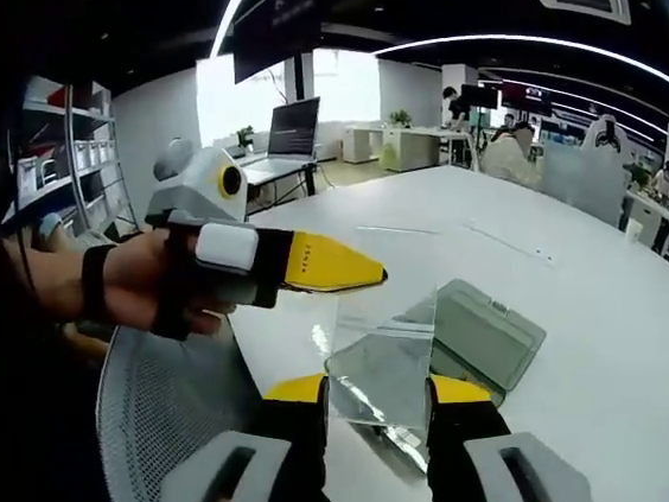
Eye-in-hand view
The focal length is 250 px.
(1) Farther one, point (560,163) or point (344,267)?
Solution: Point (560,163).
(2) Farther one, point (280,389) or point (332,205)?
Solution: Point (332,205).
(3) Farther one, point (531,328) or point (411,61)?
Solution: Point (411,61).
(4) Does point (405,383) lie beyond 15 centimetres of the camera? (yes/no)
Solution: No.
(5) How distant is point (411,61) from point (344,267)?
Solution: About 675 centimetres.
